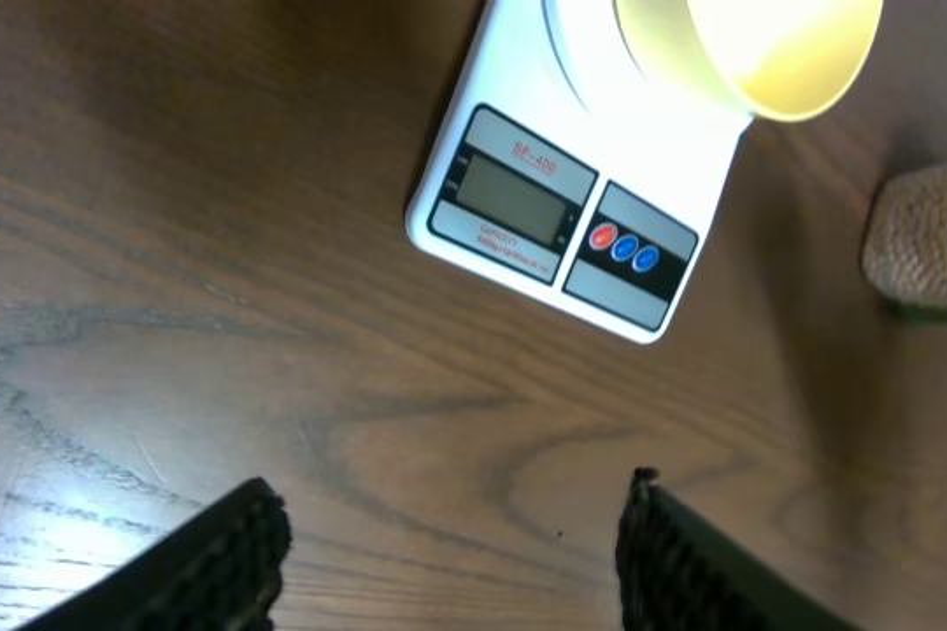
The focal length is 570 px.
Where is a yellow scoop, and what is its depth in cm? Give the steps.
Position in the image: (765, 55)
Edge pixels: (635, 60), (863, 60)
Size in pixels = 863 − 635 = 228 px
Real size ≈ 9.4 cm
Depth = focal length × real size / size in pixels = 570 × 9.4 / 228 = 23.5 cm
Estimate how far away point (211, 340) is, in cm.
20.9
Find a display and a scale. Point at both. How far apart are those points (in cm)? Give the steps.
Display: pixel (497, 193), depth ≈ 23.5 cm
Scale: pixel (563, 204), depth ≈ 25.0 cm
Gap across the image ≈ 3.0 cm
Depth gap = 25.0 − 23.5 = 1.5 cm
Distance = √(gap across the image² + depth gap²) = √(3.0² + 1.5²) = 3.4 cm
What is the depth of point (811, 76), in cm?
23.8
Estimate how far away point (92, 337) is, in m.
0.191
